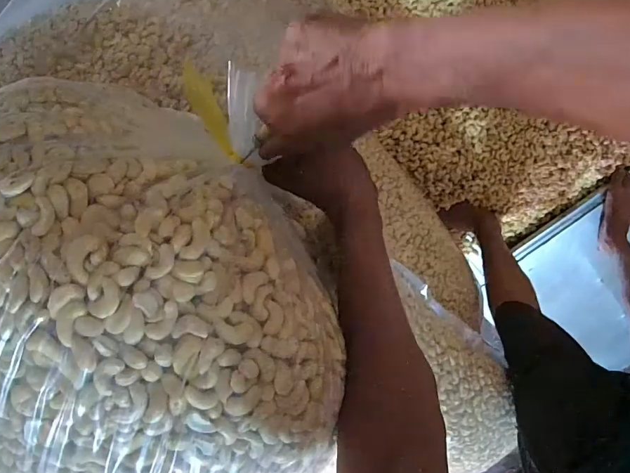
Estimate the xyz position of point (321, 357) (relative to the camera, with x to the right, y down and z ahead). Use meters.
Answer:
(0.003, 0.079, 0.280)

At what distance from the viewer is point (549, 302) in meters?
1.041

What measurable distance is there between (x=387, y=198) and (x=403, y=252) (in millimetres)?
87

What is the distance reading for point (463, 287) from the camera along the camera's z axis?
28.38 inches

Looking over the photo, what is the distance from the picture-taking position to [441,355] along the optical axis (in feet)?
1.589

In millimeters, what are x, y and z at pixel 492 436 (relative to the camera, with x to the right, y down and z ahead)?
(246, 292, 542)

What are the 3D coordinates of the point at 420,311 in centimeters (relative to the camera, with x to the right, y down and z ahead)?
(11.7, 8.5, 47.3)

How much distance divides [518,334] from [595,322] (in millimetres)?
589

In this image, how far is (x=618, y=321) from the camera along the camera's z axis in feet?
3.243

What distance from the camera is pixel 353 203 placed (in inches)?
14.08

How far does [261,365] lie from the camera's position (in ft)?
0.814

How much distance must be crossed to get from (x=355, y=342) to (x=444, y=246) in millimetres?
442

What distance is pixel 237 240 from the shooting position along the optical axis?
0.870ft

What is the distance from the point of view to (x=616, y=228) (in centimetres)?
88.0

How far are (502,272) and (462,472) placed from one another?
38.6cm

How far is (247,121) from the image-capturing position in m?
0.336

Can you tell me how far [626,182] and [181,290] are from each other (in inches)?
41.56
